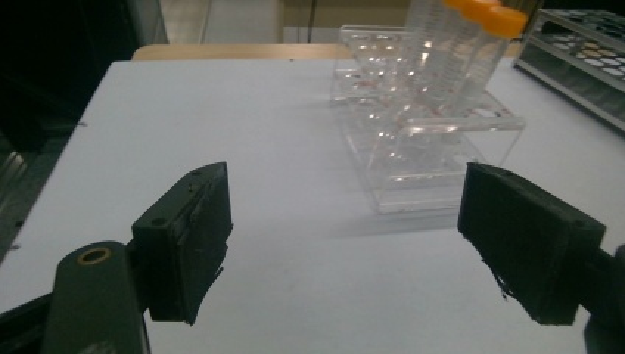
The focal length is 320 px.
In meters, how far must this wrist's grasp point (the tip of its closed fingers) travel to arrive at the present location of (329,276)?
0.091

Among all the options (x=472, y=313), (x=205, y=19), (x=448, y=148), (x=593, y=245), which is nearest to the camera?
(x=593, y=245)

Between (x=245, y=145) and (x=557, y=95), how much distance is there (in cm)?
37.8

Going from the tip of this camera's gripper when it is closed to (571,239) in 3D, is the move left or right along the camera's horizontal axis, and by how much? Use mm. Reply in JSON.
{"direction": "right", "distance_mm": 43}

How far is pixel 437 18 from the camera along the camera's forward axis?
240mm

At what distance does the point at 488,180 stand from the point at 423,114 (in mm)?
113

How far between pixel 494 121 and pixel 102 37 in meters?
1.359

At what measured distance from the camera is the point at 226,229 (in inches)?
3.54

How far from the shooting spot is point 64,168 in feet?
0.753

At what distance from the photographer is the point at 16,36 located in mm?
980

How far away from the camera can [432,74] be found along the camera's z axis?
0.756 ft

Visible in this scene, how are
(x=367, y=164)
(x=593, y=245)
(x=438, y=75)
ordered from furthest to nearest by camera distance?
(x=367, y=164)
(x=438, y=75)
(x=593, y=245)

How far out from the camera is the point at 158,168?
0.237 metres

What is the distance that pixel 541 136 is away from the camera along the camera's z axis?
0.314m

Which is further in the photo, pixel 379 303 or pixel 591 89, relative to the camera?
pixel 591 89

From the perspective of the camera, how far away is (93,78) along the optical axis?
3.817ft

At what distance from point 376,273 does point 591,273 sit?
0.131m

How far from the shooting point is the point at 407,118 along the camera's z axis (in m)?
0.185

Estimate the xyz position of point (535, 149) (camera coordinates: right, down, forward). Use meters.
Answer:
(0.208, -0.026, 0.296)

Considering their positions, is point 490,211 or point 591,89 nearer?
point 490,211

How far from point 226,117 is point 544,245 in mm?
268

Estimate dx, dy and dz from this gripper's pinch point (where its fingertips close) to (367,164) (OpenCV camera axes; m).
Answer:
(0.035, -0.012, 0.149)

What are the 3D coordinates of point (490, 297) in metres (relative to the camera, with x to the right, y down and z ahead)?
(0.102, 0.069, 0.183)

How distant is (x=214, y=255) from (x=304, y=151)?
0.627 ft

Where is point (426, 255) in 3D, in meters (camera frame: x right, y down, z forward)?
(0.072, 0.049, 0.200)

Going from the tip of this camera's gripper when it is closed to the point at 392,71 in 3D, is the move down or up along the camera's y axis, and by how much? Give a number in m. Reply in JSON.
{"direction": "up", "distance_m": 0.078}

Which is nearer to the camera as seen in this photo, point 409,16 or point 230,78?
point 409,16
